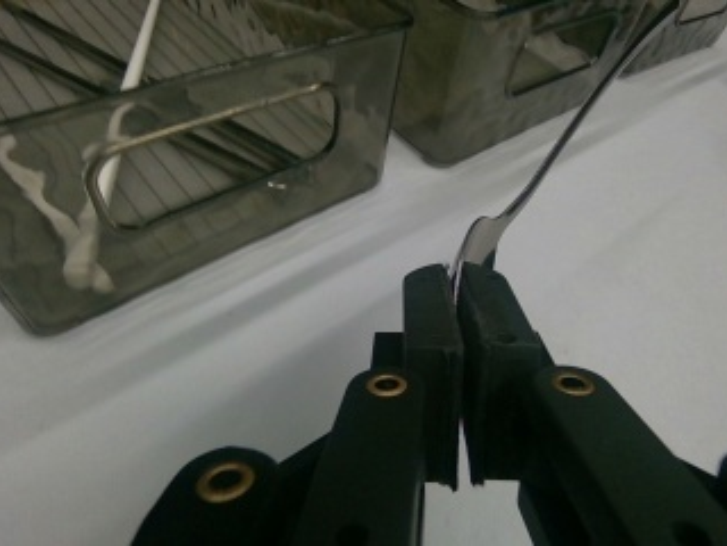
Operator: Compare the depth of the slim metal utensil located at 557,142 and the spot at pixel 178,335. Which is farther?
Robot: The slim metal utensil located at 557,142.
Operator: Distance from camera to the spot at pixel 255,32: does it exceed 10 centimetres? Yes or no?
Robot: Yes.
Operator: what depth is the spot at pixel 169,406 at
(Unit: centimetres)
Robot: 16.2 centimetres.
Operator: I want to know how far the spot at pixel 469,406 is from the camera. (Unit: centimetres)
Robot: 8.1 centimetres.
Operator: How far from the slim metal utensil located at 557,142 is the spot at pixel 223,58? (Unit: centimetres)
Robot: 19.6 centimetres.
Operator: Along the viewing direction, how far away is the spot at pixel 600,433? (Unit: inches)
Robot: 2.3 inches.
